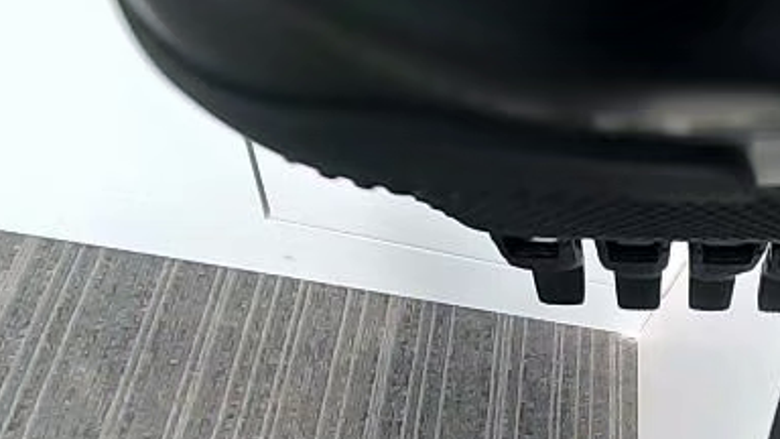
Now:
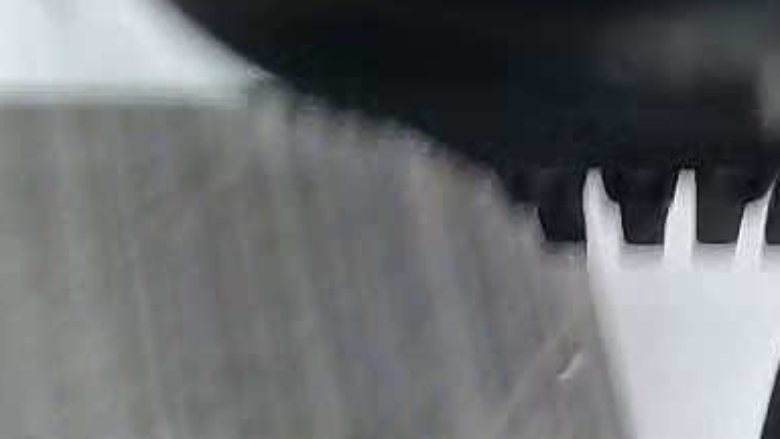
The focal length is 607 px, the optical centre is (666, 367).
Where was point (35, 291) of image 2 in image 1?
[163, 406]
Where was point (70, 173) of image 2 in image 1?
[228, 313]
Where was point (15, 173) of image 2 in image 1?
[182, 306]
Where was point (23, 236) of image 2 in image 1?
[170, 358]
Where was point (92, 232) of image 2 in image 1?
[230, 364]
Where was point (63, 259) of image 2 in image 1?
[197, 383]
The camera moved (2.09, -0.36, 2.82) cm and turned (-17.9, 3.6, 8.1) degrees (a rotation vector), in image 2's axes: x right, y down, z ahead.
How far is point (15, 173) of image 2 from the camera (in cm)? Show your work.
Same point in image 1: (182, 306)
Lens distortion: too large to triangulate
Estimated depth ≈ 49.6 cm
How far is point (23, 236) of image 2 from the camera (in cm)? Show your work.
Same point in image 1: (170, 358)
Lens distortion: too large to triangulate
Estimated depth ≈ 49.5 cm
